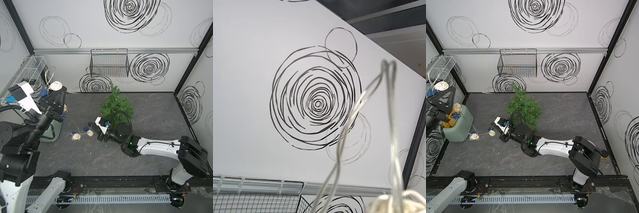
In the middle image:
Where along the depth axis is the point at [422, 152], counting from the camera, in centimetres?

Estimated at 94.9 centimetres.

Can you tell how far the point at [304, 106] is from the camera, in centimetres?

Looks like 72.4 centimetres.

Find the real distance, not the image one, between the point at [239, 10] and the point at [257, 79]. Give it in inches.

Around 6.1 inches, point to point.

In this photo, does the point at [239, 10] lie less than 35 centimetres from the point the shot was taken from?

no

